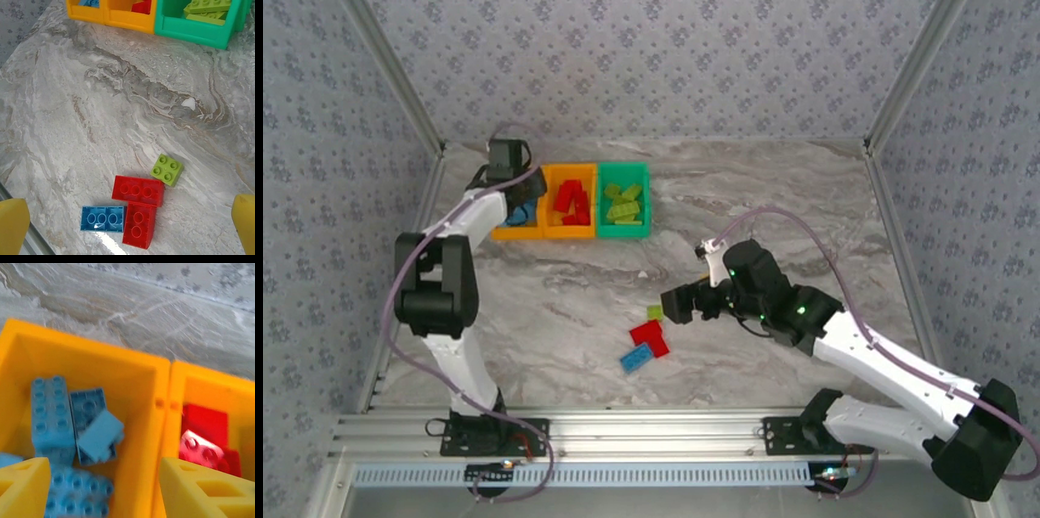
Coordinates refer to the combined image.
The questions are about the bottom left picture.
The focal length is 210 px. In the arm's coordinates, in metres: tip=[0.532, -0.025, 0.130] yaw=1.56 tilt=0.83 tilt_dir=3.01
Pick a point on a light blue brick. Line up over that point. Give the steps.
Light blue brick: at (99, 434)
Going straight down, the gripper lands at: (90, 471)
Error right in the picture: about 0.004 m
Error up in the picture: about 0.024 m
Picture right, in the arm's axes = (cos(yaw), sin(yaw)) = (cos(1.56), sin(1.56)) = (0.011, 1.000)
Picture up, in the arm's axes = (-sin(yaw), cos(yaw)) = (-1.000, 0.011)
Move = error right * picture right + error up * picture up = 0.004 * (0.011, 1.000) + 0.024 * (-1.000, 0.011) = (-0.024, 0.004) m
New position = tip + move = (0.532, -0.025) + (-0.024, 0.004) = (0.508, -0.021) m
Distance to move = sqrt((-0.024)^2 + 0.004^2) = 0.024 m
Lined up already (within 0.02 m)? 0.024 >= 0.02, so no
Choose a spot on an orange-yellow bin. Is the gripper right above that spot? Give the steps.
Orange-yellow bin: at (83, 353)
Going straight down, the gripper lands at: (90, 471)
Error right in the picture: about -0.010 m
Error up in the picture: about 0.078 m
Picture right, in the arm's axes = (cos(yaw), sin(yaw)) = (cos(1.56), sin(1.56)) = (0.011, 1.000)
Picture up, in the arm's axes = (-sin(yaw), cos(yaw)) = (-1.000, 0.011)
Move = error right * picture right + error up * picture up = -0.010 * (0.011, 1.000) + 0.078 * (-1.000, 0.011) = (-0.078, -0.009) m
New position = tip + move = (0.532, -0.025) + (-0.078, -0.009) = (0.454, -0.034) m
Distance to move = sqrt((-0.078)^2 + (-0.009)^2) = 0.079 m
Lined up (within 0.02 m)? 0.079 >= 0.02, so no
